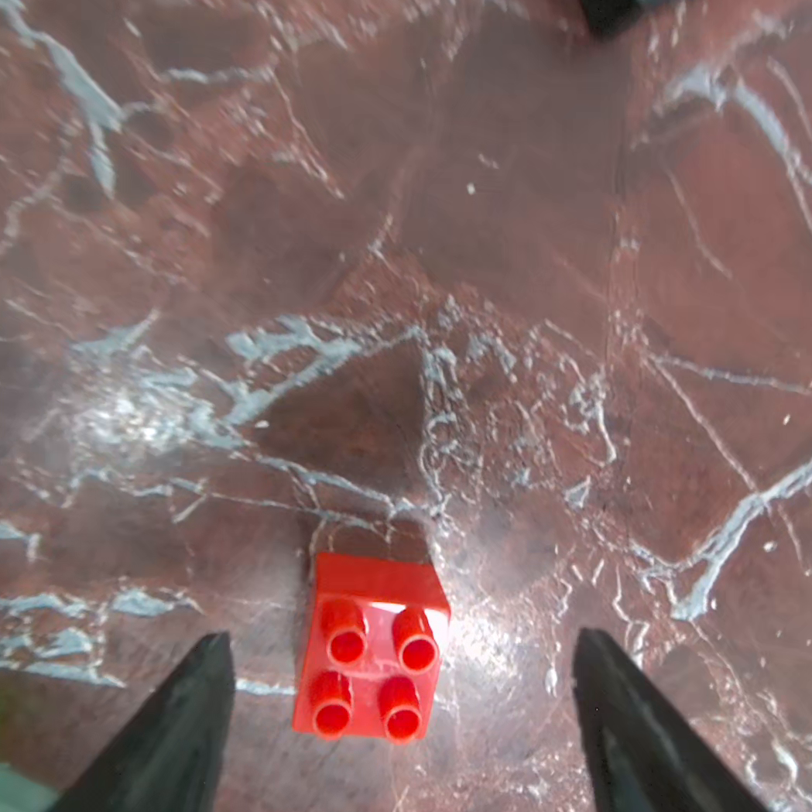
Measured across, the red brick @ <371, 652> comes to 30 millimeters.
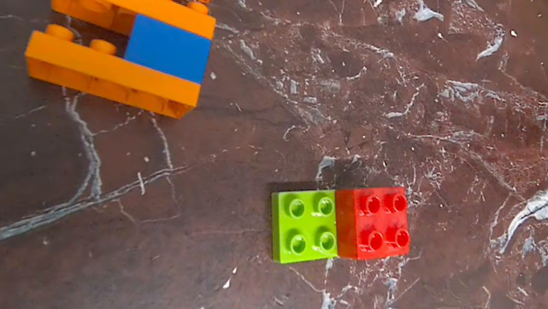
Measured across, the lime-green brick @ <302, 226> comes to 33 millimeters.
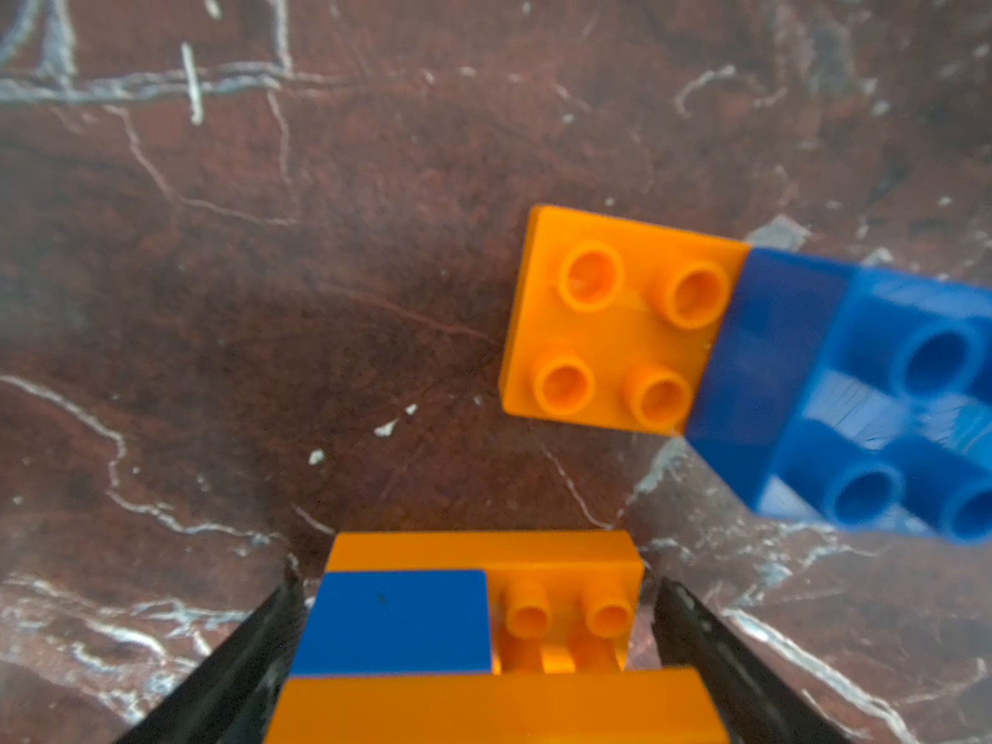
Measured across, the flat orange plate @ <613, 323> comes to 33 millimeters.
